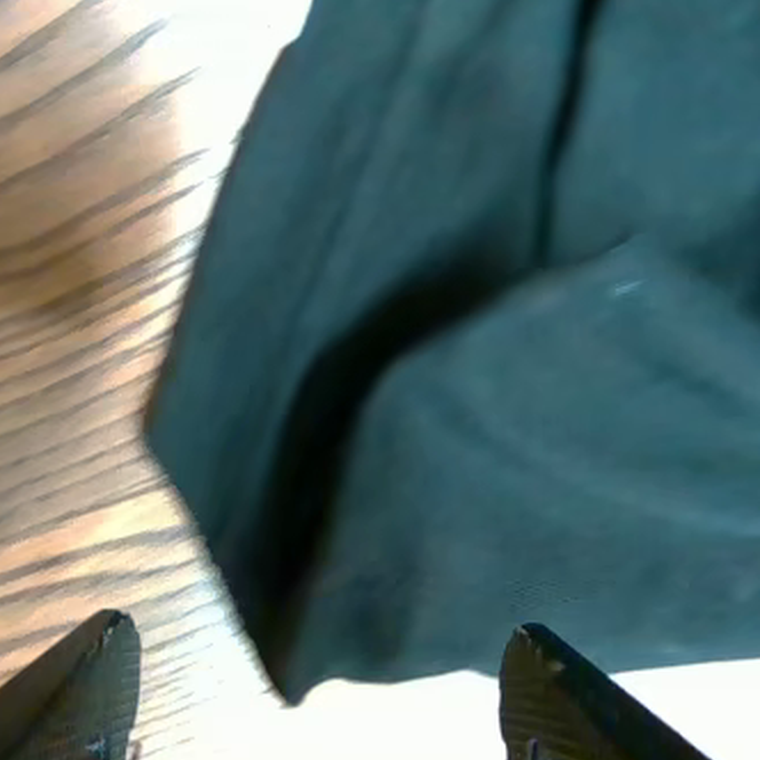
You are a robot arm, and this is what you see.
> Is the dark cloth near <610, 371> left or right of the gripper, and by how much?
right 5.9 cm
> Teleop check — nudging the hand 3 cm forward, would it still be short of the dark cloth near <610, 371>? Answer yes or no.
yes
